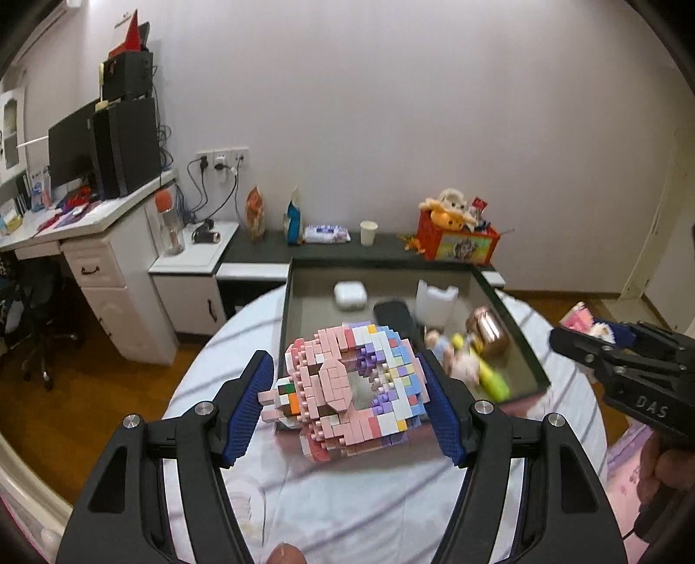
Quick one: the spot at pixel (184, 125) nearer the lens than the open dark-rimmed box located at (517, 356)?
nope

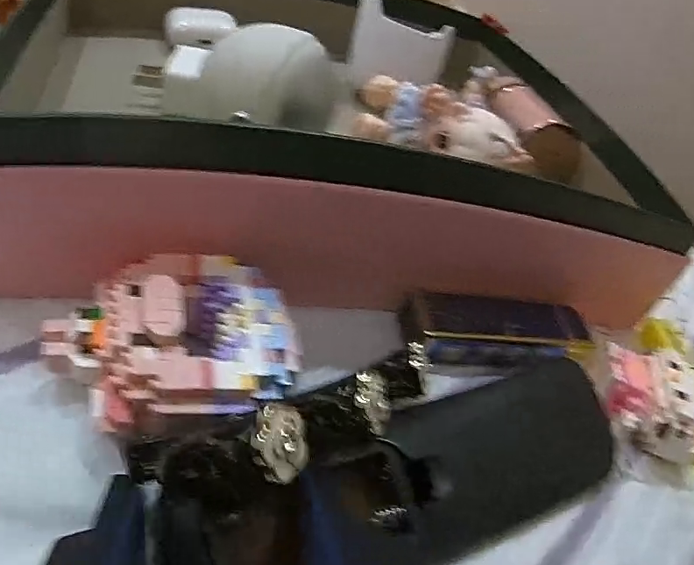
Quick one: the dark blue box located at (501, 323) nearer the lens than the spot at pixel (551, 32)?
yep

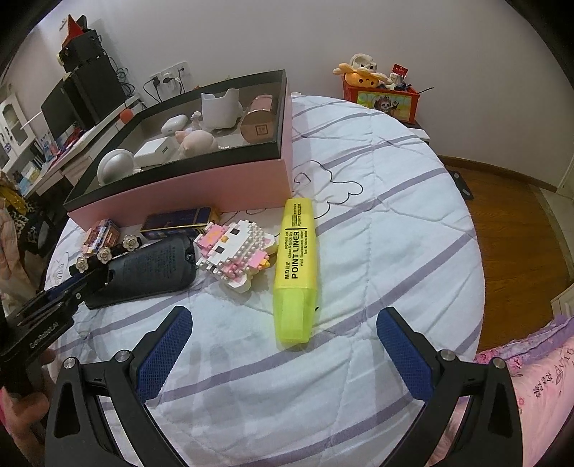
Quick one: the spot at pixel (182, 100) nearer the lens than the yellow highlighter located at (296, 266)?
nope

